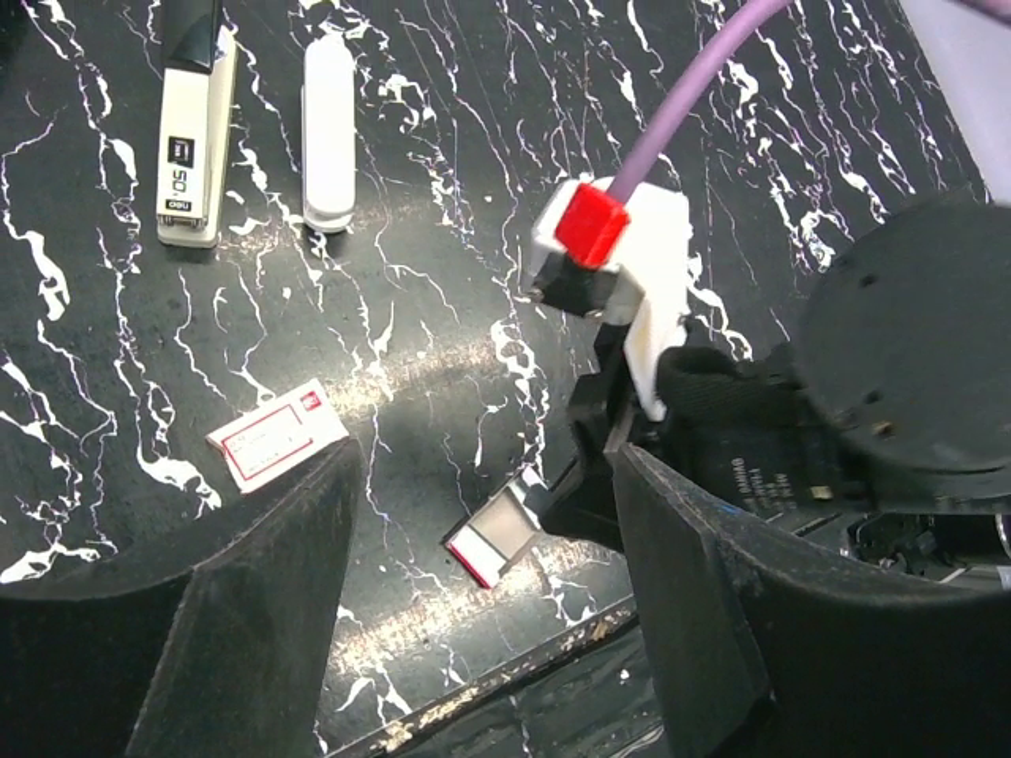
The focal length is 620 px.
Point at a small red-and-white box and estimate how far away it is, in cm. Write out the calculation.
Pixel: (277, 436)
Edge pixels: (227, 464), (331, 405)
Size in pixels = sqrt((331 - 227)**2 + (464 - 405)**2) = 120 px
True size ~ 6.5 cm
Distance = focal length * true size / size in pixels = 620 * 6.5 / 120 = 33.6 cm
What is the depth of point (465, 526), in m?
0.381
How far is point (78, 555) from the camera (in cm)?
31.5
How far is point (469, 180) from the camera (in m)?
0.435
